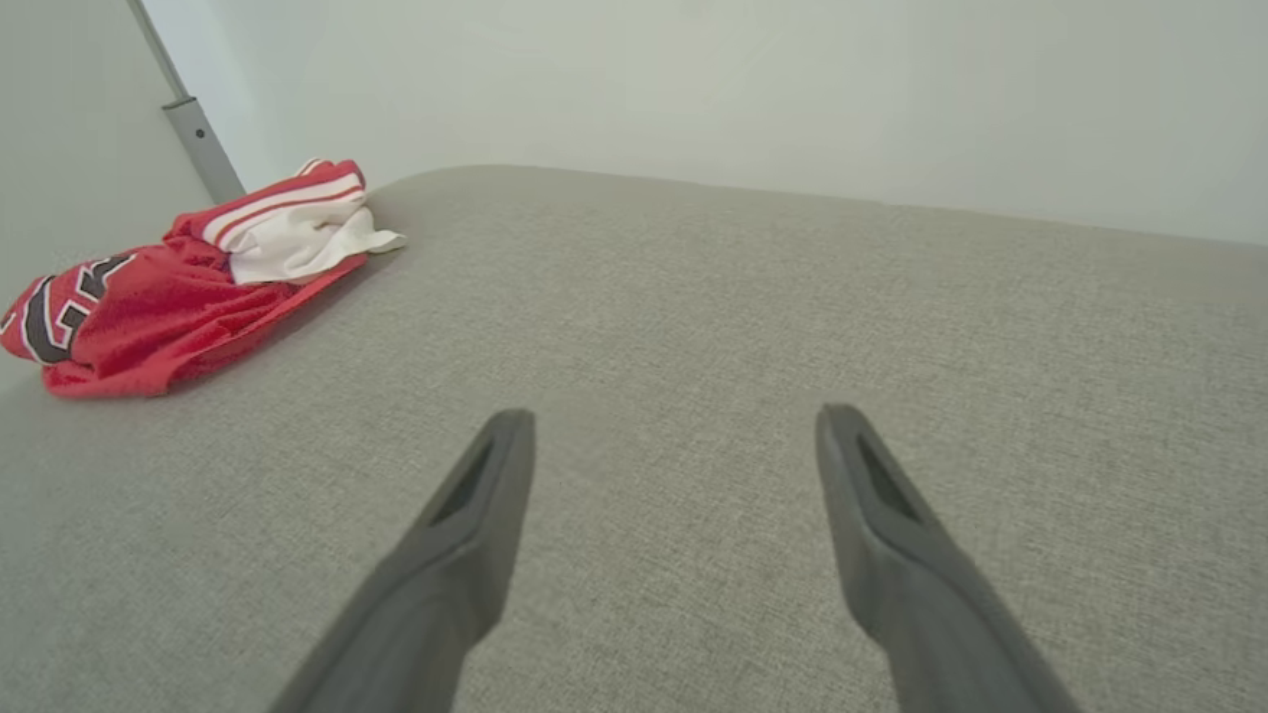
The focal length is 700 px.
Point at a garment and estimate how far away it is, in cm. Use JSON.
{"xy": [143, 316], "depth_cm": 36.3}
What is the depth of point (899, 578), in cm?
8.0
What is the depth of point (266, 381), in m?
0.339
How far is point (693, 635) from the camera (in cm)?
19.4
